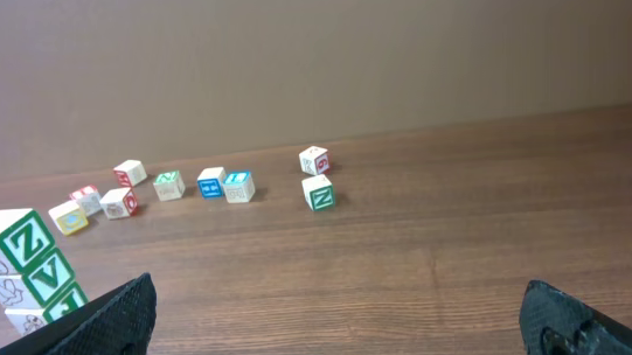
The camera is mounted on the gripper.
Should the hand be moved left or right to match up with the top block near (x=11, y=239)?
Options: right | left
left

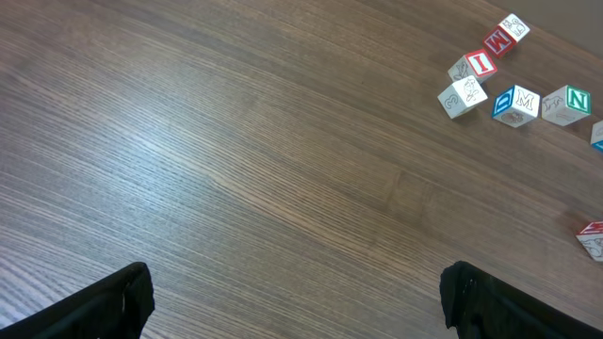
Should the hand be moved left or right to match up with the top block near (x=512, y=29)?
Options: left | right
right

